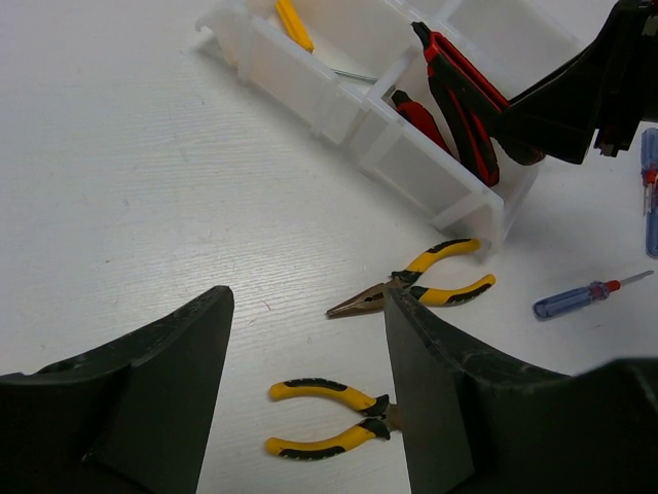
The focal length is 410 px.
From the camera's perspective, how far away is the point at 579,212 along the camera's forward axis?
1.473ft

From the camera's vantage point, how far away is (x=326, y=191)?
38.1 cm

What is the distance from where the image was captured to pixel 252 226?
353 mm

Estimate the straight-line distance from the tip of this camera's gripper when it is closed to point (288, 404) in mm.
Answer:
196

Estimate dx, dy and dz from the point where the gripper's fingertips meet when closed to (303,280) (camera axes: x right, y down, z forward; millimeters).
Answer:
(-10, 9, 200)

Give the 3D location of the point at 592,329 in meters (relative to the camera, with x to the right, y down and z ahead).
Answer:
(0.275, 0.080, 0.404)

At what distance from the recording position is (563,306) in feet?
1.28

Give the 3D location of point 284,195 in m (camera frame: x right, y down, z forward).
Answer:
(-0.034, -0.051, 0.370)

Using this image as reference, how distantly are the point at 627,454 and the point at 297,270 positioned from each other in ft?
1.05

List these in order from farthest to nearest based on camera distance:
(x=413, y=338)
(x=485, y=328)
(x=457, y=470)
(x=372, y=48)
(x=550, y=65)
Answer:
1. (x=550, y=65)
2. (x=372, y=48)
3. (x=485, y=328)
4. (x=413, y=338)
5. (x=457, y=470)

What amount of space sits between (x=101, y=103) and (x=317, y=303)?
26.1 cm

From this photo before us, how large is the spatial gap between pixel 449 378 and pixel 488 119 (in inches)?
12.43

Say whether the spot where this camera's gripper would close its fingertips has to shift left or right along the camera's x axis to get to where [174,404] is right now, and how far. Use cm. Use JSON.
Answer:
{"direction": "left", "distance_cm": 3.0}

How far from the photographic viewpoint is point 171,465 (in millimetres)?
94

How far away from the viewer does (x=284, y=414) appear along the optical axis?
1.025ft

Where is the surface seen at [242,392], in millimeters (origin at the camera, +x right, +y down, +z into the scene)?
(-61, 109, 310)

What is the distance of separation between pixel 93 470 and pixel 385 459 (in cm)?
29.7

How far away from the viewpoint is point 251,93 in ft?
1.30

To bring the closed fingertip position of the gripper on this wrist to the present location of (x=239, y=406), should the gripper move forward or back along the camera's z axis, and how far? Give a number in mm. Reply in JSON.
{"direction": "forward", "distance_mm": 158}

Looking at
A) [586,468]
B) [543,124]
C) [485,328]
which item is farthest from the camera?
[485,328]

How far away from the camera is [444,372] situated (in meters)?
0.07

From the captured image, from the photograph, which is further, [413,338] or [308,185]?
[308,185]

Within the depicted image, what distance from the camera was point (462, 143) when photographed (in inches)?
14.43

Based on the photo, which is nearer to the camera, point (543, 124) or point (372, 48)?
point (543, 124)

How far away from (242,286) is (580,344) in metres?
0.33

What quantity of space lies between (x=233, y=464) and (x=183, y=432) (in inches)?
8.82

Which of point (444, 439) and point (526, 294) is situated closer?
point (444, 439)
